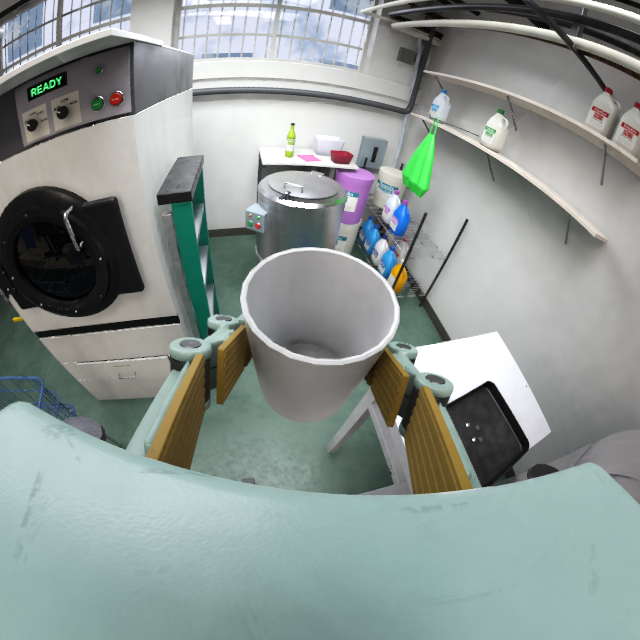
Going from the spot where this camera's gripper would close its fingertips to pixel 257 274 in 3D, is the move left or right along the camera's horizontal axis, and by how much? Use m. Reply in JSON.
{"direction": "left", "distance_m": 0.031}

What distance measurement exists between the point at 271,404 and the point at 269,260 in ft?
0.347

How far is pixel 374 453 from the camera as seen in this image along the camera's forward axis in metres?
1.614

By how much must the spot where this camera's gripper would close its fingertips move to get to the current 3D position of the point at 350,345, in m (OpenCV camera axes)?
(0.031, 0.001, 0.021)

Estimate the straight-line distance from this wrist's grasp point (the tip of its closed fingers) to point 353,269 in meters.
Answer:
0.063

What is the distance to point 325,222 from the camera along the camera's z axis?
5.399ft

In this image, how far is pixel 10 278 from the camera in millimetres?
583

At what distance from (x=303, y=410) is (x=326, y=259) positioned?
0.103 m

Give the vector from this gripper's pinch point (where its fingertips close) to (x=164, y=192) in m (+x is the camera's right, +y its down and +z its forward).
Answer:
(-0.495, -0.430, 0.532)

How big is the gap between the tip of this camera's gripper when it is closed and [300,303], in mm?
35

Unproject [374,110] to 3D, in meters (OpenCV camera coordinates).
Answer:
(0.515, -1.978, 2.060)

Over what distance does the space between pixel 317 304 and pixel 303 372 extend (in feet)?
0.296

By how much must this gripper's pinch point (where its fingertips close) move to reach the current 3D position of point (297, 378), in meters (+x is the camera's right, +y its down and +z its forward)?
(-0.005, 0.011, -0.060)

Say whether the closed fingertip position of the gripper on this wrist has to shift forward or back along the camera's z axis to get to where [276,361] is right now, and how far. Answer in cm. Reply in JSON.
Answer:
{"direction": "back", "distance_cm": 6.5}

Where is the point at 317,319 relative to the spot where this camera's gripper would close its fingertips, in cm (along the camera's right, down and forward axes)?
(0.5, -2.0, 2.7)

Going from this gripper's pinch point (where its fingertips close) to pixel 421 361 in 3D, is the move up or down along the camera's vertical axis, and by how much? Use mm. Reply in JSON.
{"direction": "down", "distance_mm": 114}

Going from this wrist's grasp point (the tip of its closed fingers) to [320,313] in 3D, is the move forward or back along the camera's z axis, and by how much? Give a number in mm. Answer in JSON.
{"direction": "forward", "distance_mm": 21}

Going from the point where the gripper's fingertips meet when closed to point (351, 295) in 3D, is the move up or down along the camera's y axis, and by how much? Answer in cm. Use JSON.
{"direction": "up", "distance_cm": 3.7}

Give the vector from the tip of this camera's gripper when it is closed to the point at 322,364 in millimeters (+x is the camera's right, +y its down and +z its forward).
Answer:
(8, 1, -75)

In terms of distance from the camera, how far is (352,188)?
210.5cm
